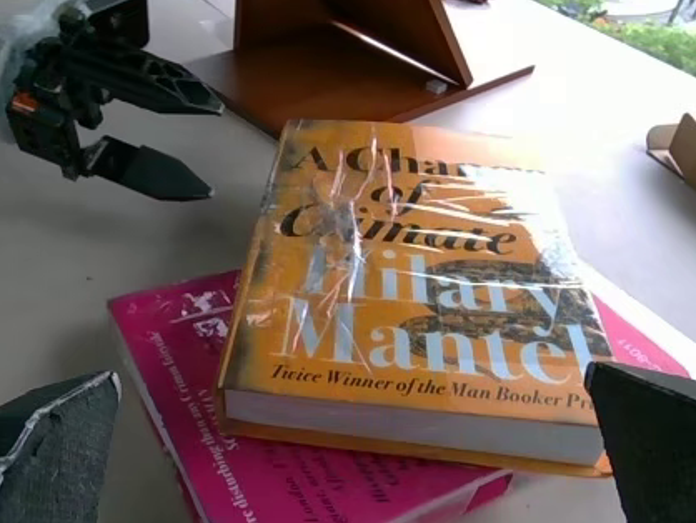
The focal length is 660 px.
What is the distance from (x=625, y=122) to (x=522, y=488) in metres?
0.421

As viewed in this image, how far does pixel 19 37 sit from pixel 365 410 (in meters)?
0.253

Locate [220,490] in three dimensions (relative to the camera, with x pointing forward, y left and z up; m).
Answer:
(0.210, 0.042, -0.076)

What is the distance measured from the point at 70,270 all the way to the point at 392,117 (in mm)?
282

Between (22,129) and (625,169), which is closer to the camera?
(22,129)

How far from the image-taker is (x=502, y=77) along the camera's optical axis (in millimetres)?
608

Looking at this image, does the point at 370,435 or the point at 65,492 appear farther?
the point at 370,435

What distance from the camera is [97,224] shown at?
36.2 cm

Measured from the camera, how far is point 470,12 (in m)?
0.757

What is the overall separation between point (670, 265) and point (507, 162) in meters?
0.138

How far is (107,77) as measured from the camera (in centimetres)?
32.1

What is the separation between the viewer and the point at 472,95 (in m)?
0.585

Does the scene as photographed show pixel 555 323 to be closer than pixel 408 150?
Yes

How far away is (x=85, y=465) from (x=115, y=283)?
0.257 m

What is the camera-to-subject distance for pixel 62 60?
1.059 ft

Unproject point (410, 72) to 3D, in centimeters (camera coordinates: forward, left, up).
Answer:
(59.0, -5.3, 16.2)

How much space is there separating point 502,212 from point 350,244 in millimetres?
77

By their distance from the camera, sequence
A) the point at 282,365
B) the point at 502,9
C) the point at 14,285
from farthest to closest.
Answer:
1. the point at 502,9
2. the point at 14,285
3. the point at 282,365

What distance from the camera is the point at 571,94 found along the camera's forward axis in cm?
61.5

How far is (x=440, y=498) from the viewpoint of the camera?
22.0 centimetres

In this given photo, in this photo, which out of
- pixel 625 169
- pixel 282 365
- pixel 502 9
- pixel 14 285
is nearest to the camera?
pixel 282 365

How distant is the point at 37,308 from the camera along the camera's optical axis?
308 mm

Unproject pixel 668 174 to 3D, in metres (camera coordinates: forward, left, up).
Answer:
(0.524, -0.241, 0.065)
